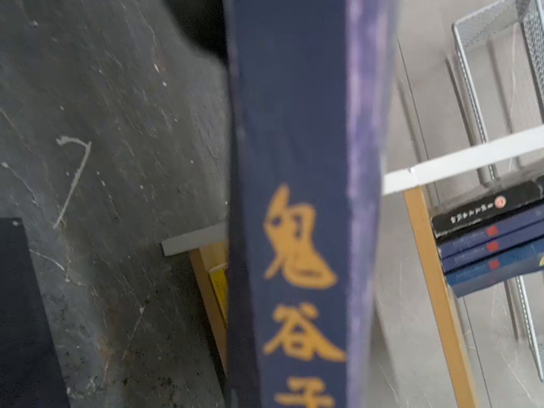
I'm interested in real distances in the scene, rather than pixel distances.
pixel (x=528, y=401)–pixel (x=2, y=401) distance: 653 mm
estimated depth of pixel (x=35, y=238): 222 mm
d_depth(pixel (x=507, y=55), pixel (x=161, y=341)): 218 mm
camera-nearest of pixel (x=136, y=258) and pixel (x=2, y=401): pixel (x=2, y=401)
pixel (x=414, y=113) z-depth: 544 mm
